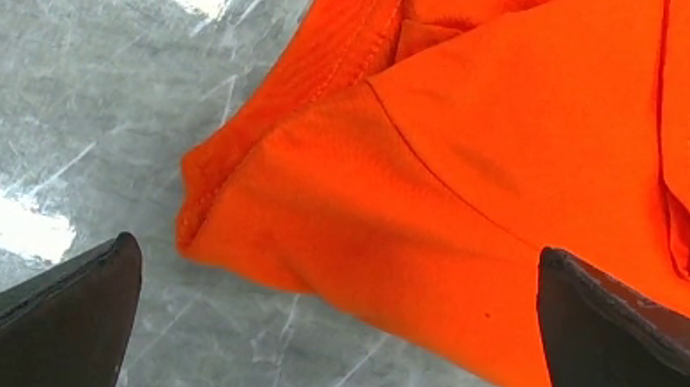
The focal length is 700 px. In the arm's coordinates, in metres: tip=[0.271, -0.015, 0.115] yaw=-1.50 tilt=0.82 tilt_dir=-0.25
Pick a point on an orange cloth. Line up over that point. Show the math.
Orange cloth: pixel (561, 138)
Spot straight below the gripper: (267, 203)
Error right in the image: about 0.110 m
Error up in the image: about 0.020 m
Image right, in the arm's axes = (cos(yaw), sin(yaw)) = (cos(-1.50), sin(-1.50)) = (0.071, -0.997)
Image up, in the arm's axes = (-sin(yaw), cos(yaw)) = (0.997, 0.071)
Move = error right * image right + error up * image up = 0.110 * (0.071, -0.997) + 0.020 * (0.997, 0.071) = (0.028, -0.108) m
Target = tip + move = (0.271, -0.015) + (0.028, -0.108) = (0.299, -0.123) m
Length of the move = sqrt(0.028^2 + (-0.108)^2) = 0.112 m
Already lined up (within 0.02 m)? 0.112 >= 0.02, so no
